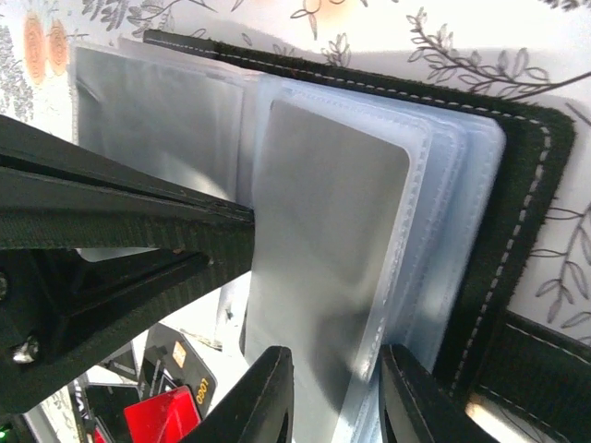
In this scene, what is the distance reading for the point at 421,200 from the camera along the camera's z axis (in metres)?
0.082

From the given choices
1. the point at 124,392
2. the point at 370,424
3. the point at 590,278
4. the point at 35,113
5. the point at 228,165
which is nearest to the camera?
the point at 590,278

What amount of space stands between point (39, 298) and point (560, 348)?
0.127 metres

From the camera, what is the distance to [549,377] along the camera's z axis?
76 mm

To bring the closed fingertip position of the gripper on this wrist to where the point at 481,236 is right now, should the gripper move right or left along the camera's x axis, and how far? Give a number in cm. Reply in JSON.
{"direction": "right", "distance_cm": 2.9}

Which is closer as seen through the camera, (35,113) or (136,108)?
(136,108)

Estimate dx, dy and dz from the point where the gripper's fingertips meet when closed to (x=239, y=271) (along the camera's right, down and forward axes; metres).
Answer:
(-0.028, -0.020, 0.028)

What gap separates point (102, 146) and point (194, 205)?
0.055 metres

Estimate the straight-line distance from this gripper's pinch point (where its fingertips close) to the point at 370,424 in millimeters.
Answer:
20

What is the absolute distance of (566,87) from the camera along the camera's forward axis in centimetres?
6.8

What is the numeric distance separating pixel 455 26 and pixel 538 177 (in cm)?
3.6

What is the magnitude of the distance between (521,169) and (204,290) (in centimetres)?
9.1

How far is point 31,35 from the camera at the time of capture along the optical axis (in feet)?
0.870

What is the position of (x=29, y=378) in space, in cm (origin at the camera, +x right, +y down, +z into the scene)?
(-6.8, 4.0, 10.7)

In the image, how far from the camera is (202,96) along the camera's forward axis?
0.401 feet

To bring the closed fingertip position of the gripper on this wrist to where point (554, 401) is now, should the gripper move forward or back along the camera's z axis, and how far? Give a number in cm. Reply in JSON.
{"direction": "back", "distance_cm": 1.9}

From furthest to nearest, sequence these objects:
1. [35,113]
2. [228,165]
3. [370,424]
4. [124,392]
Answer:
[35,113], [124,392], [228,165], [370,424]

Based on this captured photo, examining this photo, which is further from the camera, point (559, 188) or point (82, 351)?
point (82, 351)

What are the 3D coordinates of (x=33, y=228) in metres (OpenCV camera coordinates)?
(-0.056, 0.002, 0.091)

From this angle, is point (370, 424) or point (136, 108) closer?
point (370, 424)

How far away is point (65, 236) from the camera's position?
0.095 meters

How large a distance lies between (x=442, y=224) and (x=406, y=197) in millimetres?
11

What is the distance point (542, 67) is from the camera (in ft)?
0.230

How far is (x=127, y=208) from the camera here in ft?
0.328

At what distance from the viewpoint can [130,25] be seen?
17.6 cm

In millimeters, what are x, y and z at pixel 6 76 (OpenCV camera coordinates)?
(-212, -108, 314)

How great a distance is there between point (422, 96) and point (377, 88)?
0.041ft
